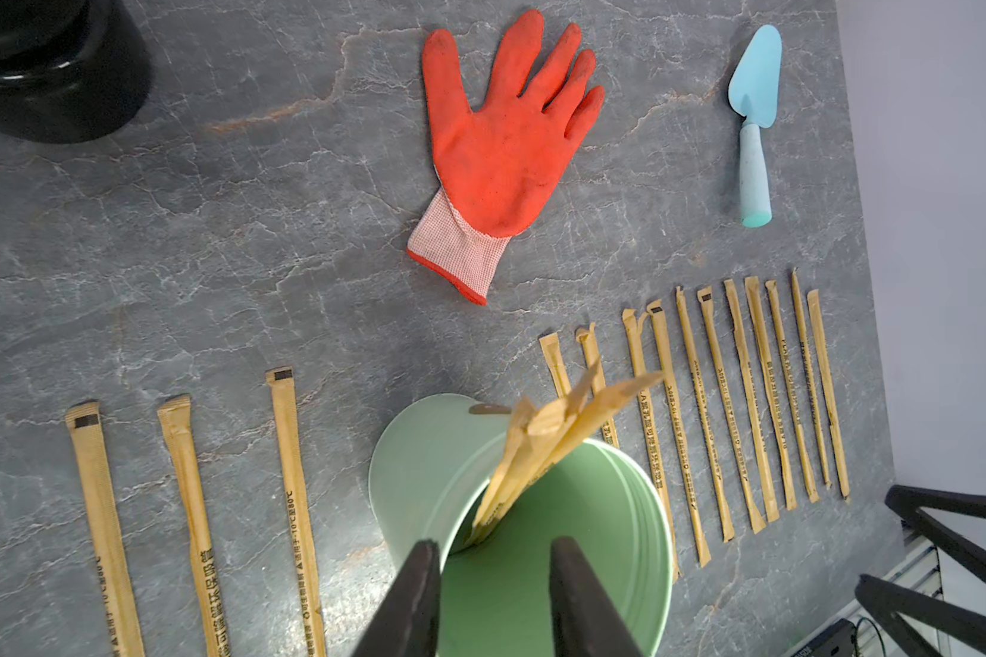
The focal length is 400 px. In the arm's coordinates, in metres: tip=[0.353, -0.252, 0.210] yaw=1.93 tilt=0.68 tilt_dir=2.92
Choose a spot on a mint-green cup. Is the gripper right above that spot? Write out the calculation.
Mint-green cup: at (595, 501)
Where the gripper would land: (371, 438)
Offset right in the image ≈ 0.097 m
Offset up in the image ≈ -0.020 m
Image right, in the arm's axes = (cos(yaw), sin(yaw)) = (cos(1.93), sin(1.93)) = (-0.352, 0.936)
Image up, in the arm's axes = (-sin(yaw), cos(yaw)) = (-0.936, -0.352)
Move = offset right × image right + offset up × image up = 0.097 × (-0.352, 0.936) + (-0.020) × (-0.936, -0.352) = (-0.015, 0.098) m
New position = tip + move = (0.353, -0.252) + (-0.015, 0.098) = (0.338, -0.154) m
Distance to move = √((-0.015)² + 0.098²) = 0.099 m
Lined up (within 0.02 m)? 0.099 ≥ 0.02, so no
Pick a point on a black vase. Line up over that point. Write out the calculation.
Black vase: at (63, 93)
Where the gripper would land: (371, 438)
Offset right in the image ≈ -0.147 m
Offset up in the image ≈ 0.162 m
Image right, in the arm's axes = (cos(yaw), sin(yaw)) = (cos(1.93), sin(1.93)) = (-0.352, 0.936)
Image up, in the arm's axes = (-sin(yaw), cos(yaw)) = (-0.936, -0.352)
Move = offset right × image right + offset up × image up = -0.147 × (-0.352, 0.936) + 0.162 × (-0.936, -0.352) = (-0.100, -0.195) m
New position = tip + move = (0.353, -0.252) + (-0.100, -0.195) = (0.253, -0.447) m
Distance to move = √((-0.100)² + (-0.195)²) = 0.219 m
Lined up before the move (within 0.02 m)? 0.219 ≥ 0.02, so no
